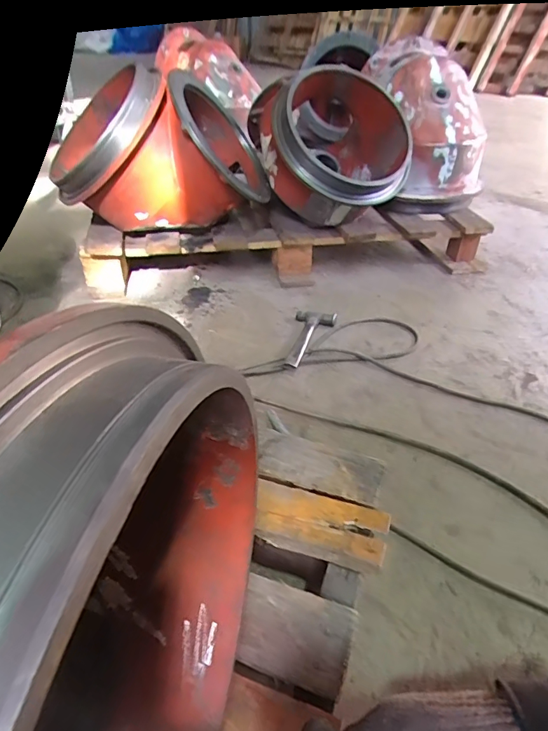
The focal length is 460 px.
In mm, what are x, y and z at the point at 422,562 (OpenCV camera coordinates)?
(191, 254, 593)

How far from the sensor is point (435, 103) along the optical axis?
4.098 feet

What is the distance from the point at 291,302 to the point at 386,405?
16.62 inches

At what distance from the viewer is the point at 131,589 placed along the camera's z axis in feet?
1.254

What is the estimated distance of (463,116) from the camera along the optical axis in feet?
3.948

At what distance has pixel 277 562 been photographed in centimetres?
58.8

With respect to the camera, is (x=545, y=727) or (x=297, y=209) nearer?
(x=545, y=727)

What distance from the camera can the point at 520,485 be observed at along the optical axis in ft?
2.251

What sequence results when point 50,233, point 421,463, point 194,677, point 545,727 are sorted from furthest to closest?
point 50,233 > point 421,463 > point 194,677 > point 545,727

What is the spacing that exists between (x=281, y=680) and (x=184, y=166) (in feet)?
3.275

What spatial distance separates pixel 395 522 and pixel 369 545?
0.504 feet

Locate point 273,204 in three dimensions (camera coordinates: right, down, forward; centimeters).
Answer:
(-0.1, -43.1, 123.2)

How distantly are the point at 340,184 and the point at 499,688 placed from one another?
965 millimetres

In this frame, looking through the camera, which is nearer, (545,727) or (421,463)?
(545,727)

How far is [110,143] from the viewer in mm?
936

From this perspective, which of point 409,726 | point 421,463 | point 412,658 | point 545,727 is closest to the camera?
point 545,727

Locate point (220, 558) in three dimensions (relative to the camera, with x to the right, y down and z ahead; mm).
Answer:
(-44, 157, 375)

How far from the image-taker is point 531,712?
0.251 m

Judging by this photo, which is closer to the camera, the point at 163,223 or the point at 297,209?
the point at 163,223

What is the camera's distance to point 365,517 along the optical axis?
525 millimetres

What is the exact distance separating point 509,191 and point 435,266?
62.7cm

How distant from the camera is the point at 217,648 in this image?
0.356 m

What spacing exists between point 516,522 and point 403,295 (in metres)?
0.608
